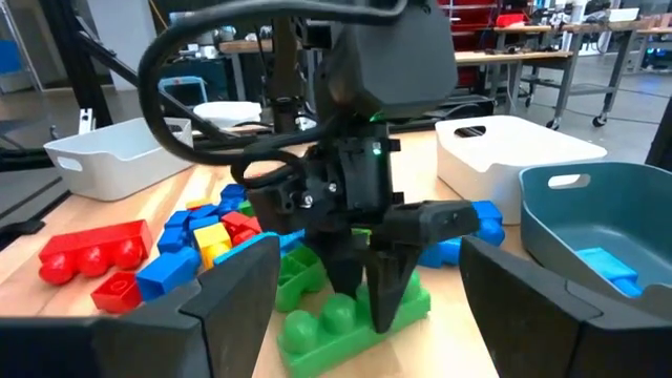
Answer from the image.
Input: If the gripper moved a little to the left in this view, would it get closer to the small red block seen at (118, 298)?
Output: Yes.
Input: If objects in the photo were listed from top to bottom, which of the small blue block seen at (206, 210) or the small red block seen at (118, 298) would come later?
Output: The small red block.
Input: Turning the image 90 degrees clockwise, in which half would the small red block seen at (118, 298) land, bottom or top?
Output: Top.
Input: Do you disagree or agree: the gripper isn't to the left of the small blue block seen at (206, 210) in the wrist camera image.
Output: Agree.
